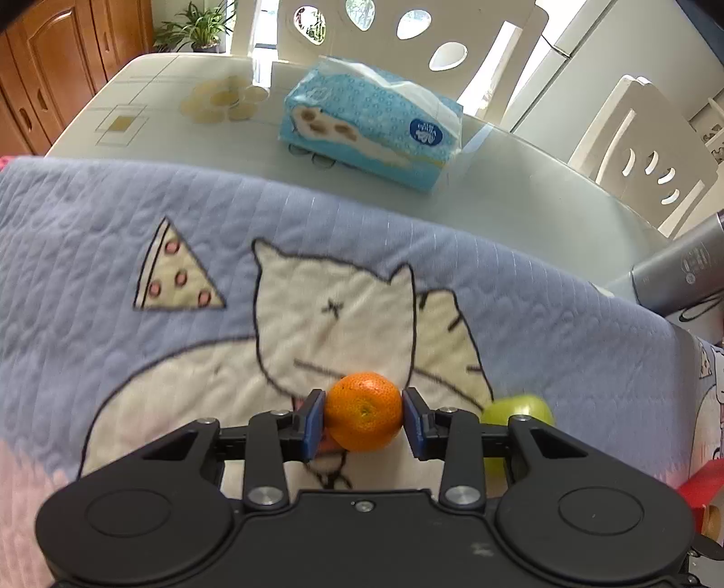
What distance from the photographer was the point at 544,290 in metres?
0.22

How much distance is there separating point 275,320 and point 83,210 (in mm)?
155

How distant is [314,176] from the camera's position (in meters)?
0.24

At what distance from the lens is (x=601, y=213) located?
1.115ft

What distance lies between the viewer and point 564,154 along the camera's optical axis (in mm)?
795

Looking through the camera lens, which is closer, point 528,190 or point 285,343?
point 285,343

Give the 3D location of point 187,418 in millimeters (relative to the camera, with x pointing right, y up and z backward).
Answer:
(-87, -50, -145)

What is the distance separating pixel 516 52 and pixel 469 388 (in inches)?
16.45

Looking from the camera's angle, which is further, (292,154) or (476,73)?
(476,73)

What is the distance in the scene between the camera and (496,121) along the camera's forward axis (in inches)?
14.99

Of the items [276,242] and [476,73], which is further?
[476,73]

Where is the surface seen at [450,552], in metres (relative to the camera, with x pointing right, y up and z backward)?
(0.014, -0.038, -0.044)

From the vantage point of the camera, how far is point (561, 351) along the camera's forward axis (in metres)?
0.21

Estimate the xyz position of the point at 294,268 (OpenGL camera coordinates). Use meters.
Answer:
(-0.038, 0.026, -0.181)

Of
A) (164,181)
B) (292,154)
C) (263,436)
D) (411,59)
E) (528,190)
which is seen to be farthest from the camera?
(411,59)

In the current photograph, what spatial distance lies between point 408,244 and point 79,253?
206 millimetres

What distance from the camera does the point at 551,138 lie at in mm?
795

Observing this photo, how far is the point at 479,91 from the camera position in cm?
35.8

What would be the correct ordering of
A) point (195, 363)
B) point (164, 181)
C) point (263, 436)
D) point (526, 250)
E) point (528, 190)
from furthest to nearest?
point (528, 190) > point (526, 250) > point (164, 181) > point (195, 363) > point (263, 436)

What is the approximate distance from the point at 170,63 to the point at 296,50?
0.15 metres

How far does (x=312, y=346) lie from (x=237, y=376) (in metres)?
0.04

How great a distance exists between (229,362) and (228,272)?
0.05 meters

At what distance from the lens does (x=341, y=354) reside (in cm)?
17.6
